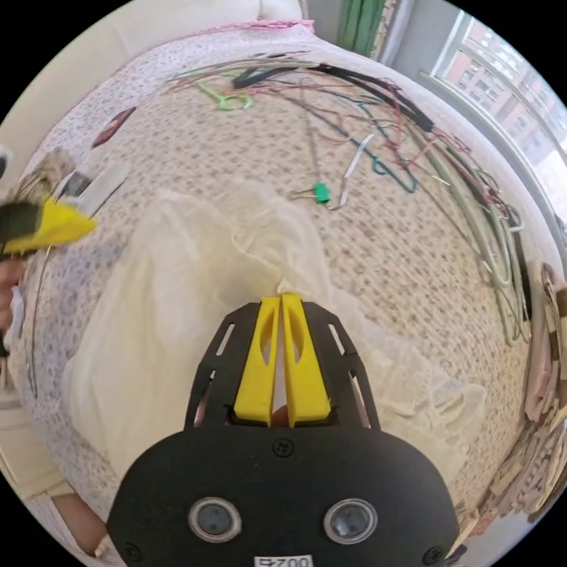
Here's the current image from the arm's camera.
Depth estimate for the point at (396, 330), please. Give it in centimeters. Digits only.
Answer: 20.8
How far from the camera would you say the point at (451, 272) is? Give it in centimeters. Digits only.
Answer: 23.1
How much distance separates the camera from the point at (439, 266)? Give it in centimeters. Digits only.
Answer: 23.3
